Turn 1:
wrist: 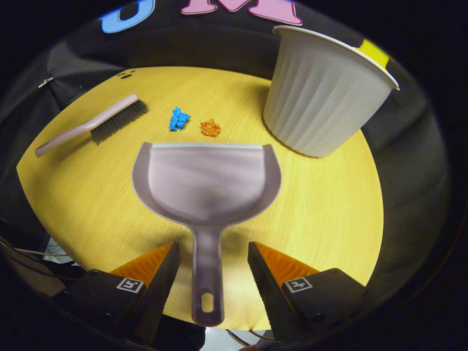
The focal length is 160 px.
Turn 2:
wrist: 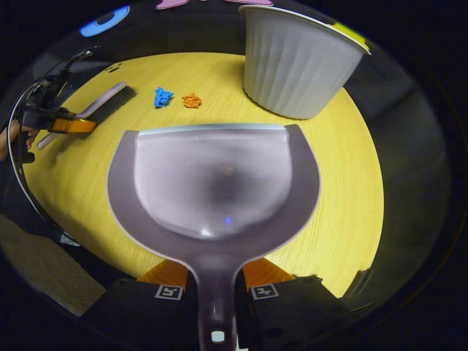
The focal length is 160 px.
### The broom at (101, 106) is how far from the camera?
8.7 inches

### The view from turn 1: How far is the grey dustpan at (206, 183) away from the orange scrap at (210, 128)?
4.8 inches

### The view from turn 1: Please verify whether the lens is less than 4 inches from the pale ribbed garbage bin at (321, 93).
No

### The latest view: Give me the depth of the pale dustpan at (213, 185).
6.7 inches

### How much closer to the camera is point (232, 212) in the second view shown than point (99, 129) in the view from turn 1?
2.2 inches

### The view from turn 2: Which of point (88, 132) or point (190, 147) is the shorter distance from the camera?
Point (190, 147)

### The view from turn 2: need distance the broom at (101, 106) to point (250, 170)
14.1 inches

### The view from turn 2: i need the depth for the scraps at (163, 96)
10.0 inches

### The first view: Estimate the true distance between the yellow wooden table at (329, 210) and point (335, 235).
2.0 inches

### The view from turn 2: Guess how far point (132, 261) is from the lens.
6.3 inches

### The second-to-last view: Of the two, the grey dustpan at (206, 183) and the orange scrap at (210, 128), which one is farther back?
The orange scrap

